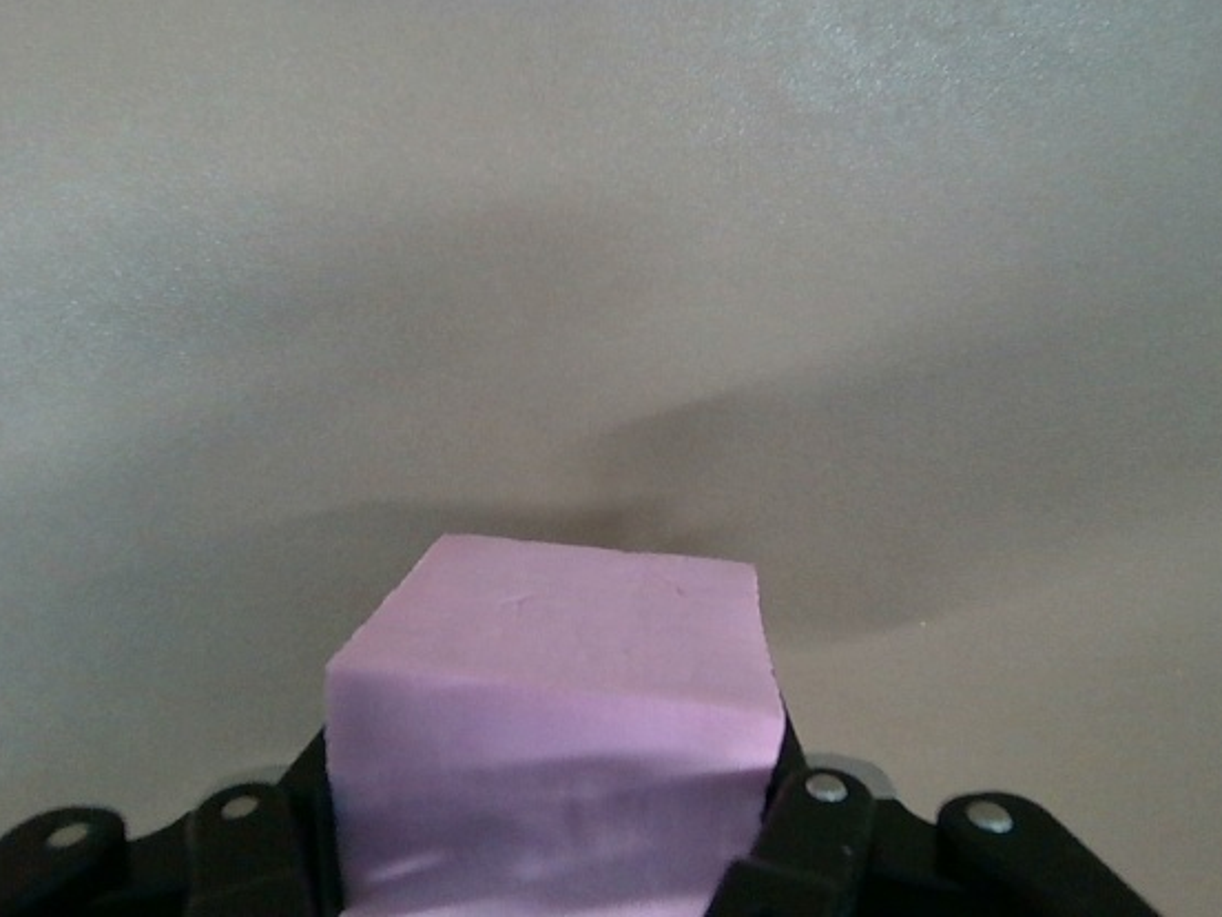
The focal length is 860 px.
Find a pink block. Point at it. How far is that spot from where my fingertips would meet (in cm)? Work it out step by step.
Where the fingertips would meet: pixel (566, 700), depth ≈ 16.4 cm
Pink block: pixel (556, 718), depth ≈ 11.5 cm
Forward = object depth - fingertip depth = 11.5 - 16.4 = -4.9 cm
Right of the fingertips ≈ 0.2 cm
Down from the fingertips ≈ -1.5 cm
Distance = √(forward² + right² + down²) = √((-4.9)² + 0.2² + (-1.5)²) = 5.1 cm
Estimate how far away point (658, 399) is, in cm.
22.2
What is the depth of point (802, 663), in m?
0.242
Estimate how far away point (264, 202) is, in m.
0.207
